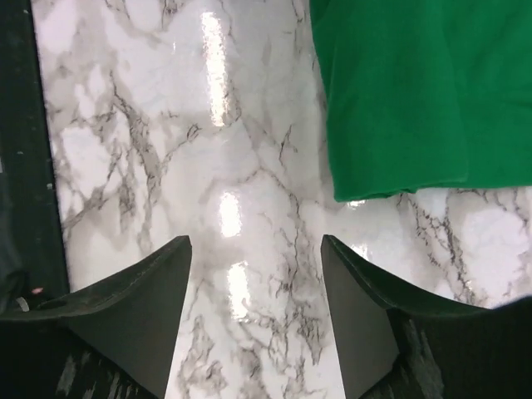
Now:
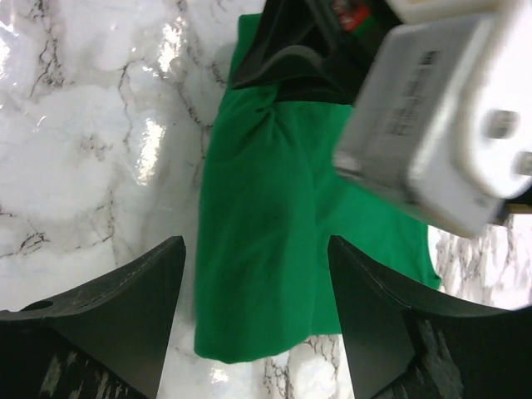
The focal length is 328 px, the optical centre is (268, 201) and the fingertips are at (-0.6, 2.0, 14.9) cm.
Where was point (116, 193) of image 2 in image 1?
[235, 80]
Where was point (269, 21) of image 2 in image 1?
out of view
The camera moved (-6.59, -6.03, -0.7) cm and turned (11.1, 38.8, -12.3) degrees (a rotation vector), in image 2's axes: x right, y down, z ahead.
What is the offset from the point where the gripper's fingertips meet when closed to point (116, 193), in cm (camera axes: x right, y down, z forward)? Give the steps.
Same point in image 1: (235, 80)
Lens distortion: small
Without the rotation = (235, 80) rotated by (-11.1, -38.8, 12.3) degrees = (-7, 88)
Disparity in x = -7 - 116 = -123 px
Pixels from centre = -7 - 268 = -275 px
Depth = (focal length * move right - pixels from centre * move ahead) / disparity = (328 * (-6.59) - (-275) * (-0.7)) / (-123) = (-2161.52 - 192.5) / (-123) = -2354.02 / (-123) = 19.1 cm
Right of the camera = (x - centre x) * depth / focal length = (116 - 268) * 19.1 / 328 = -8.9 cm
Down from the camera = (y - centre y) * depth / focal length = (193 - 201) * 19.1 / 328 = -0.5 cm
Offset = (right, down, depth) - fingertips = (-8.9, -0.5, 19.1) - (-0.6, 2.0, 14.9) = (-8.3, -2.5, 4.2) cm
Between the fingers? no
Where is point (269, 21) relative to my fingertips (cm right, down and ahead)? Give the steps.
Same point in image 1: out of view, so can't triangulate
Depth: about 18.1 cm
Right of the camera: about 0.1 cm
Down from the camera: about -10.1 cm
Offset = (right, down, depth) - fingertips = (0.1, -10.1, 18.1) - (-0.6, 2.0, 14.9) = (0.7, -12.1, 3.2) cm
Between the fingers? no
